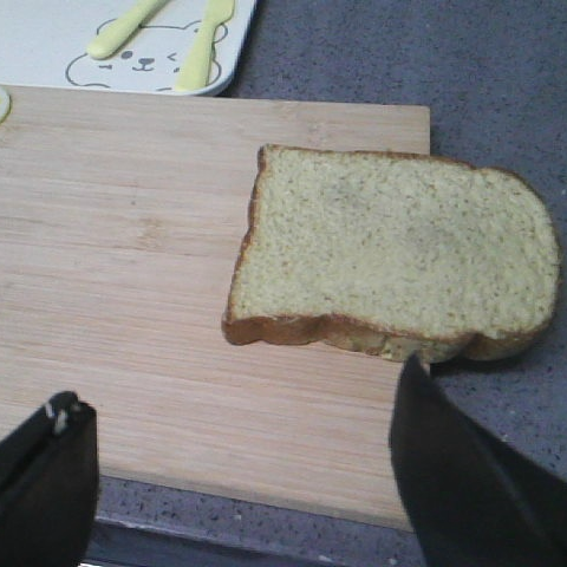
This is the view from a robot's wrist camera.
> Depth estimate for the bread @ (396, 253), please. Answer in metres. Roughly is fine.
0.26 metres.
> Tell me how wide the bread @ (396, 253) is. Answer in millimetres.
137 millimetres.
